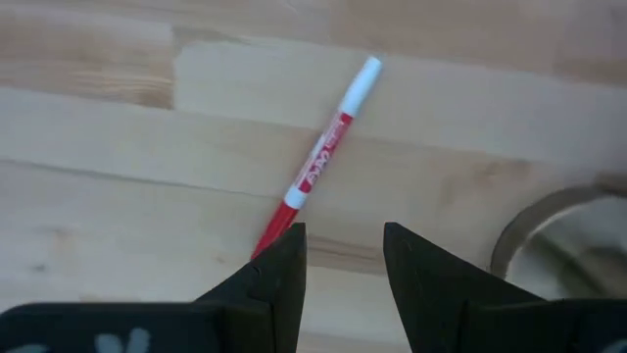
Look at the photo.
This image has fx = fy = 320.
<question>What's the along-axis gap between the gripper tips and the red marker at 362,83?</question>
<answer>Looks like 0.072 meters.</answer>
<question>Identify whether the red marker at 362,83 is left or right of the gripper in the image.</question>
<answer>My answer: right.</answer>
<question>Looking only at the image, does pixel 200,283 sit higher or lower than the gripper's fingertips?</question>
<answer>Pixel 200,283 is lower in the image.</answer>
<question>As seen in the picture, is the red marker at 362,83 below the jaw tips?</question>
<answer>No.</answer>
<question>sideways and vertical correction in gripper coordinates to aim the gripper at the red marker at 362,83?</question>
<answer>It's 0.014 meters right and 0.044 meters up.</answer>
